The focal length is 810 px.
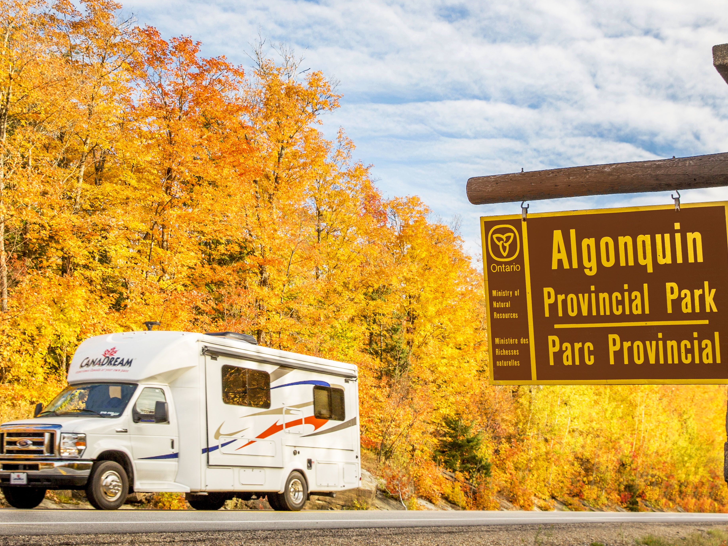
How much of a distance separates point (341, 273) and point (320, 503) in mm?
8928

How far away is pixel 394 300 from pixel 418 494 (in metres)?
7.15

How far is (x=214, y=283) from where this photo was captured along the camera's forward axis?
2791 cm

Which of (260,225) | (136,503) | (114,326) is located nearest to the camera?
(136,503)

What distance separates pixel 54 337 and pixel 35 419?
9563 mm

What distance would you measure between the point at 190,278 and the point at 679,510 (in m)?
37.1

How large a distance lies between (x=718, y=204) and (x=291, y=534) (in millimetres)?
7060

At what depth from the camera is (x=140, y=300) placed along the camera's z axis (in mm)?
23161

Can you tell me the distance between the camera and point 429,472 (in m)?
30.1

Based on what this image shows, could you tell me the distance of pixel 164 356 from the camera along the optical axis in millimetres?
14476

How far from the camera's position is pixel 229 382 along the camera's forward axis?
15.6 metres

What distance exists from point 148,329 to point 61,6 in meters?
15.6

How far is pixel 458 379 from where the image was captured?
34020 mm

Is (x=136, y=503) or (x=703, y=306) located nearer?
(x=703, y=306)

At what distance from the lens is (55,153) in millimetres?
27171

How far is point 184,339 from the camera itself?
1479 centimetres

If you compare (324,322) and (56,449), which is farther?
(324,322)

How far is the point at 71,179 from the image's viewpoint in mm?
27147

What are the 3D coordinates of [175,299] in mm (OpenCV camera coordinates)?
(-5455, 759, 23174)

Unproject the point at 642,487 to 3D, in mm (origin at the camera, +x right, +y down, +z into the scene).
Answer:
(15371, 11911, 47211)

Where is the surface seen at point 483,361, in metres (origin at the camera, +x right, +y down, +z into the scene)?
(5.19, 3.89, 36.45)

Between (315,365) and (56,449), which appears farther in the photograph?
(315,365)

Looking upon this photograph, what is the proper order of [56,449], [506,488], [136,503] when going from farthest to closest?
[506,488] > [136,503] > [56,449]
